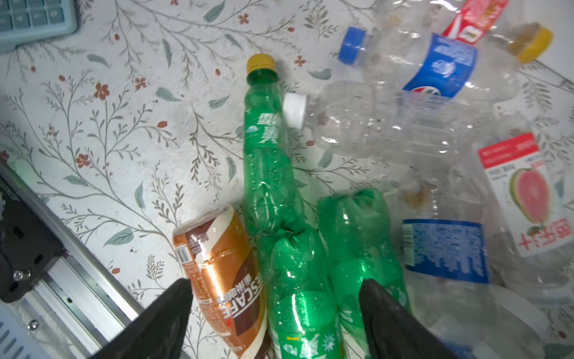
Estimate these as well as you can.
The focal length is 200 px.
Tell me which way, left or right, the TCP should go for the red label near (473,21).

Right

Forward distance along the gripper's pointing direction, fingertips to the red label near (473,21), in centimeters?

15.7 cm

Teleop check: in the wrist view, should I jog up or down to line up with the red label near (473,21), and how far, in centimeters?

12.2 cm up

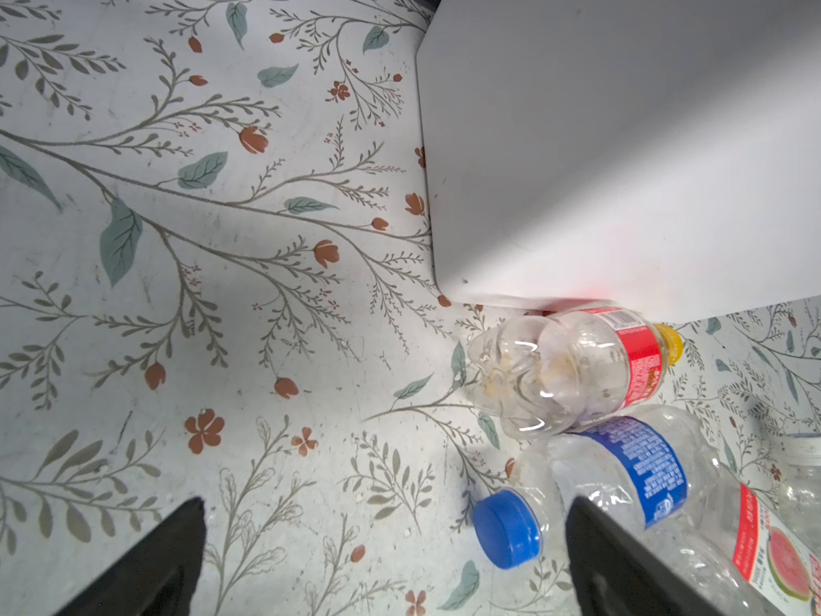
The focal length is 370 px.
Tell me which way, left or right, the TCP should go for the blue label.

Right

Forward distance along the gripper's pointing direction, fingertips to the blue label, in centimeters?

8.3 cm

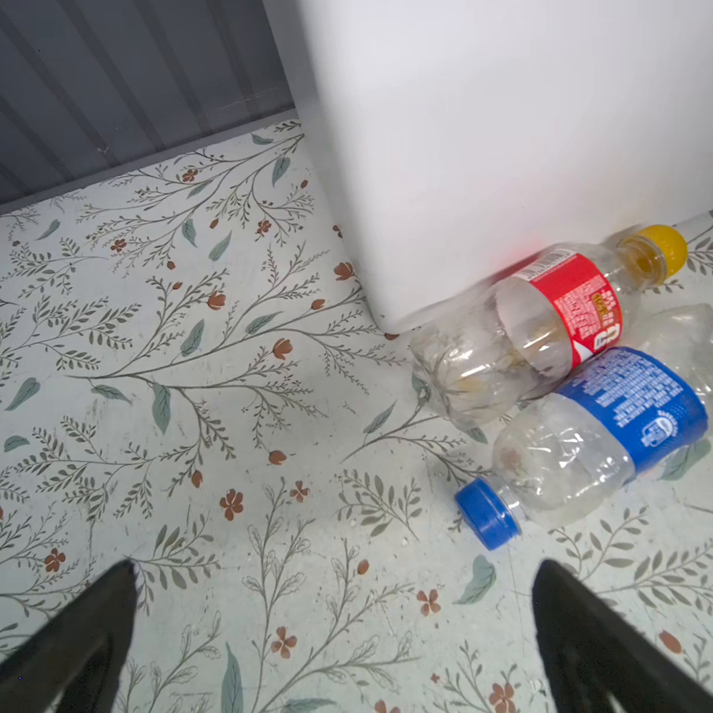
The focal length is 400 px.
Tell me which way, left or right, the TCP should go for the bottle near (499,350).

Right

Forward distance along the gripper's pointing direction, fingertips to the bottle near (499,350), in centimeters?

12.3 cm

